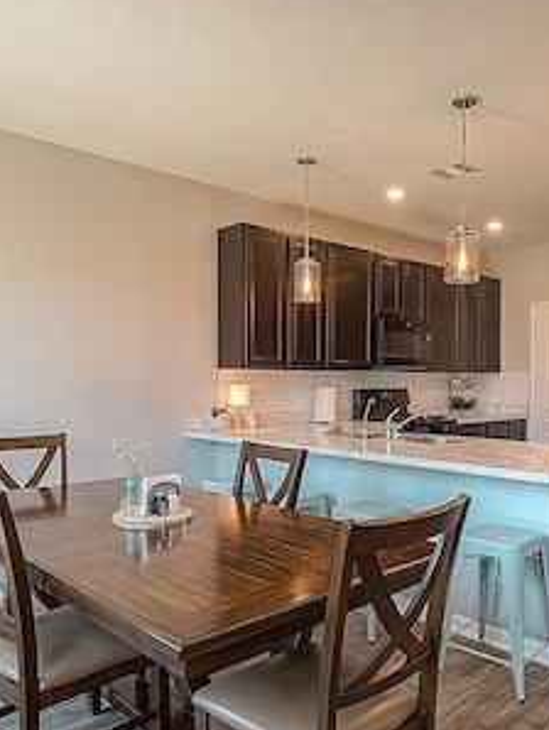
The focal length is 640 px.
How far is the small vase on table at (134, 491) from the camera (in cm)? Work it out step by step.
Edges: (136, 466), (131, 515)
True size ~ 18.9 cm
Size in pixels = sqrt((136 - 131)**2 + (515 - 466)**2) = 49 px
Depth = focal length * true size / size in pixels = 640 * 18.9 / 49 = 246.9 cm
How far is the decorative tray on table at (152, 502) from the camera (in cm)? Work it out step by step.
Edges: (111, 516), (193, 515)
True size ~ 31.2 cm
Size in pixels = sqrt((193 - 111)**2 + (516 - 515)**2) = 82 px
Depth = focal length * true size / size in pixels = 640 * 31.2 / 82 = 243.5 cm
